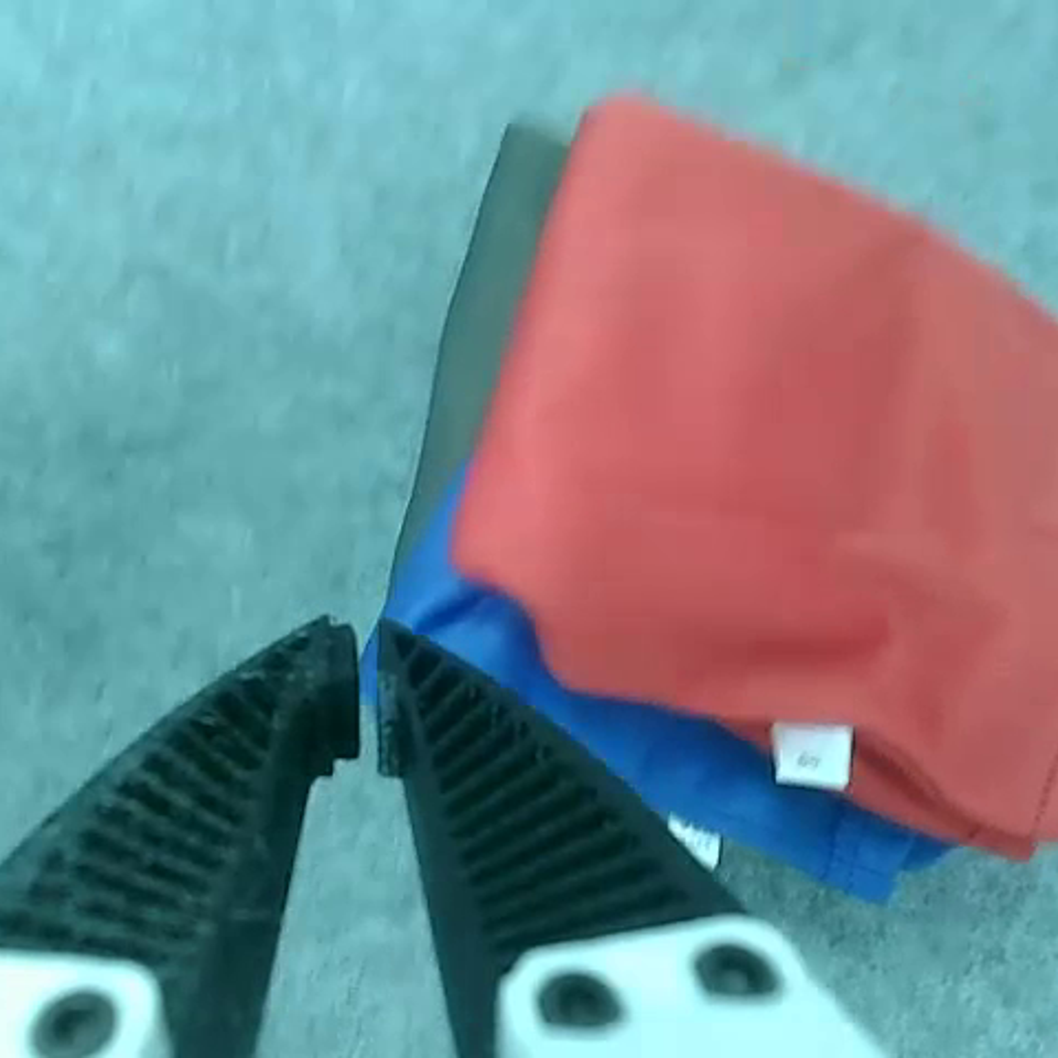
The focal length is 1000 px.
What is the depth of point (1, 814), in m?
0.268
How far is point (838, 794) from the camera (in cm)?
25.8
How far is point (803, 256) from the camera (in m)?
0.249
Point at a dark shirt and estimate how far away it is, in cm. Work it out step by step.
Pixel: (488, 329)
Edges: (402, 570), (539, 128)
Span in the image = sqrt((539 - 402)**2 + (570 - 128)**2) = 463 px
Real span ~ 13.0 cm
Distance = focal length * real span / span in the image = 1000 * 13.0 / 463 = 28.1 cm
